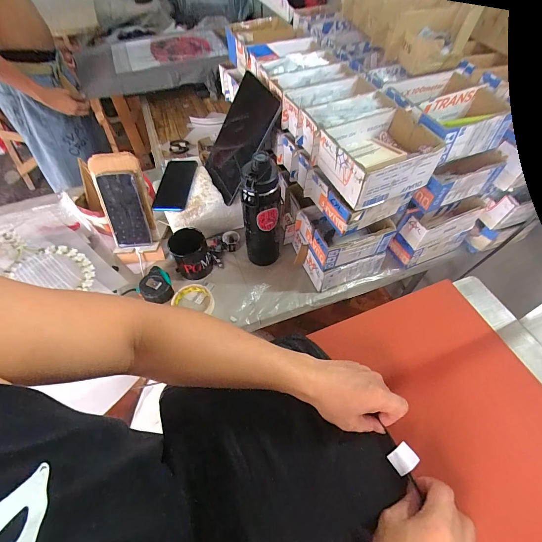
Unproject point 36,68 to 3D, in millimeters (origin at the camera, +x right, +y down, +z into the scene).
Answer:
(-848, -731, 1106)

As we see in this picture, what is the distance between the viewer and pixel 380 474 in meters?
0.391

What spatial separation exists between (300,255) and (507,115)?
457mm

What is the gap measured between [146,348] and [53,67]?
4.291 feet

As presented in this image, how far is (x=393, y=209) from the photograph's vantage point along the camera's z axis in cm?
59.4

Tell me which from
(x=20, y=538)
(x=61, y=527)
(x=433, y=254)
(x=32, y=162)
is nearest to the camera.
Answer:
(x=20, y=538)

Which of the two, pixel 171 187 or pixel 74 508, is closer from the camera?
pixel 74 508

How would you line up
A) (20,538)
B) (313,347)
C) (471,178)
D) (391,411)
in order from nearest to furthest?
(20,538)
(391,411)
(313,347)
(471,178)

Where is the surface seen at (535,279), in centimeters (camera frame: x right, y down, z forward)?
(75.2, 2.5, 87.0)

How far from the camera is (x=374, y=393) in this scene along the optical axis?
37.0 cm

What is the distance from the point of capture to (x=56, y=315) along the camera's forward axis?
25.7 centimetres

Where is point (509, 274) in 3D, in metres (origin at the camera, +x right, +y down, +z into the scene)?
(0.684, 0.011, 0.876)

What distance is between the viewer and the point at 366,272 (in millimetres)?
725

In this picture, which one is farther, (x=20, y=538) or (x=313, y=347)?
(x=313, y=347)

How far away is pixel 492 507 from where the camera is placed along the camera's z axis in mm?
377

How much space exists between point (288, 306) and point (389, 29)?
61.7 cm

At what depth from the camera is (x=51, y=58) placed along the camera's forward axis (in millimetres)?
1140

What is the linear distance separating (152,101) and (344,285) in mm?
1104

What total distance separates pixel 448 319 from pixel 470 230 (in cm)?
31.1

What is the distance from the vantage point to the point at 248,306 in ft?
2.295

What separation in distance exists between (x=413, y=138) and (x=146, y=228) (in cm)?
59.9

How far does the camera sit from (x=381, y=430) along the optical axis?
40.5 cm
